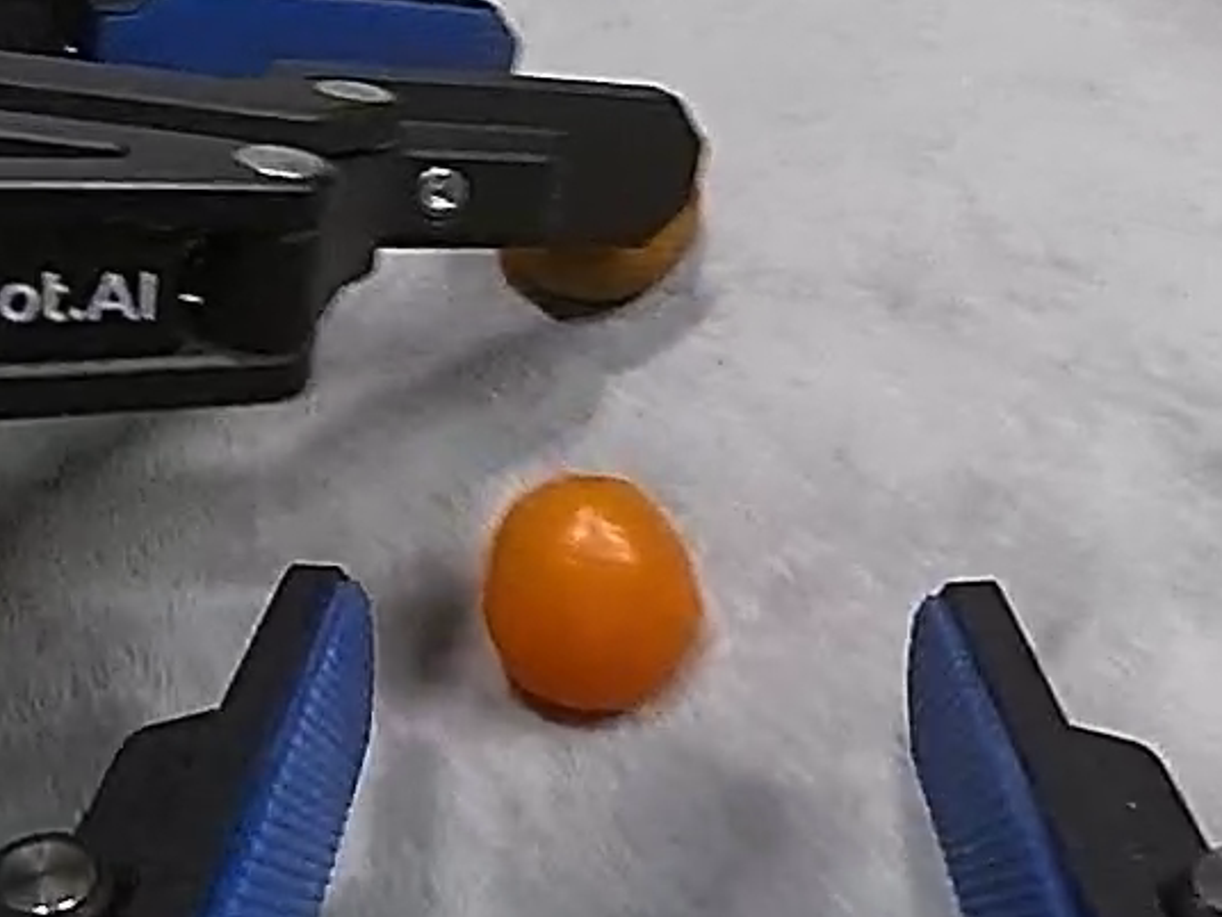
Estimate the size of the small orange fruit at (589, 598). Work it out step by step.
Physical size ≈ 2.7 cm
Edge pixels: (532, 483), (644, 708)
Size in pixels = √((644 − 532)² + (708 − 483)²) = 251 px
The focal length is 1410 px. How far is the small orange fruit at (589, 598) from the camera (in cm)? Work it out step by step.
Depth = focal length × physical size / size in pixels = 1410 × 2.7 / 251 = 15.2 cm
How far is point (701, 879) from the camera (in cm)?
13.5
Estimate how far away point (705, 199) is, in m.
0.198
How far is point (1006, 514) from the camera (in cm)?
15.9
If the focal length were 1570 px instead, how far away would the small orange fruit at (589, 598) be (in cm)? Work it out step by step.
Depth = focal length × physical size / size in pixels = 1570 × 2.7 / 251 = 16.9 cm
